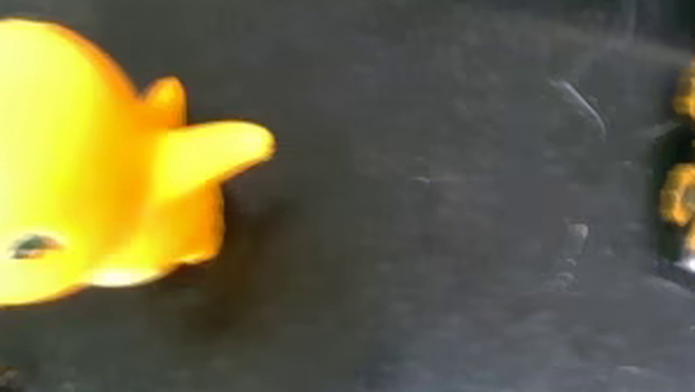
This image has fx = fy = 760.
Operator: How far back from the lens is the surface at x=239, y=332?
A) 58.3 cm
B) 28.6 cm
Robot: B
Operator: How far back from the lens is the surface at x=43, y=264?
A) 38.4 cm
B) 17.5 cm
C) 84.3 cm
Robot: B
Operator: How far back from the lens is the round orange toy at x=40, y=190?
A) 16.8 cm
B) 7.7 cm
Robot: A
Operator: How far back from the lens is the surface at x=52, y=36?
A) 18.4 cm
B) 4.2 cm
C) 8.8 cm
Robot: A
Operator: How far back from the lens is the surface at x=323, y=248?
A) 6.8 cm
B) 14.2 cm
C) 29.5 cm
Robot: C
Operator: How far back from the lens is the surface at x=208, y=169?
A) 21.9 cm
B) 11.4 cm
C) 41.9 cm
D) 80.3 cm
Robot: A
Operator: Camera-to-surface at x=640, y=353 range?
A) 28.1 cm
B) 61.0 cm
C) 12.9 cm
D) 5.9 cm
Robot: A
